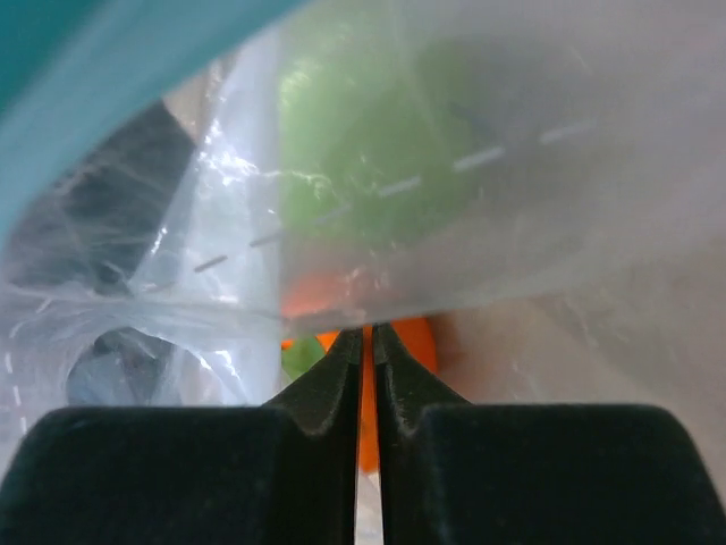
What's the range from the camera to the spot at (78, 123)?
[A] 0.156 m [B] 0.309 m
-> [A]
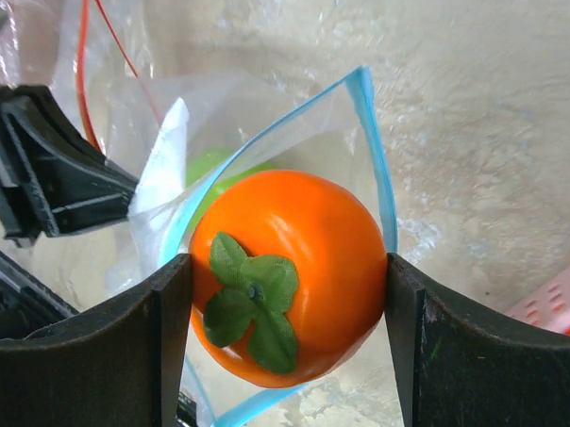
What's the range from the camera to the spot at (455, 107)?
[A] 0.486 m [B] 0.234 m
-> [B]
